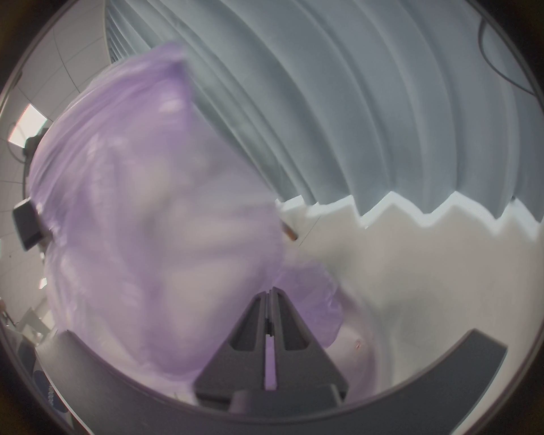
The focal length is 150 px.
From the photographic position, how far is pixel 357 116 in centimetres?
29.4

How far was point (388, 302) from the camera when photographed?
0.24 metres

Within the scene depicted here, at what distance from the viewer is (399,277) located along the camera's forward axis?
25.5 cm

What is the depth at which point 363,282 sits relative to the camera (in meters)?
0.31

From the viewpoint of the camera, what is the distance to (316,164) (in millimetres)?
477

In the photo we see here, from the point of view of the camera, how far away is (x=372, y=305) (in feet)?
0.84

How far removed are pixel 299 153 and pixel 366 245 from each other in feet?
1.18

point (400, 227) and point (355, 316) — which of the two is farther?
point (400, 227)

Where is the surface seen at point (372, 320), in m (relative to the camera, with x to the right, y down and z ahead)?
(0.212, 0.215, 0.232)

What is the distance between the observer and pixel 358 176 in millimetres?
363

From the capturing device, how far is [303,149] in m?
0.46

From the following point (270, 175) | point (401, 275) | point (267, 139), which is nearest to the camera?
point (401, 275)

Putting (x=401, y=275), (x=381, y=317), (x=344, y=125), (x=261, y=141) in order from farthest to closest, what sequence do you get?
(x=261, y=141) > (x=344, y=125) > (x=401, y=275) > (x=381, y=317)

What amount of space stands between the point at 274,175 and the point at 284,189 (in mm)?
89

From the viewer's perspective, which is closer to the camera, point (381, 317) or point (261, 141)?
point (381, 317)

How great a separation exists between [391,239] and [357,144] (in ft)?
0.89

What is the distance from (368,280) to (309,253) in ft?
0.70

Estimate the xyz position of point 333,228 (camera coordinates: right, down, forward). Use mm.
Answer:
(222, 35, 503)

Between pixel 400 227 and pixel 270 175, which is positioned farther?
pixel 270 175

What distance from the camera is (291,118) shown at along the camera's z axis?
1.300 feet

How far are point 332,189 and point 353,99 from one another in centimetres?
31.3

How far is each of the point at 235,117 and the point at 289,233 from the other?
0.54 metres

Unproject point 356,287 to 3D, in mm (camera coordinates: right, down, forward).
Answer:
(208, 170, 309)
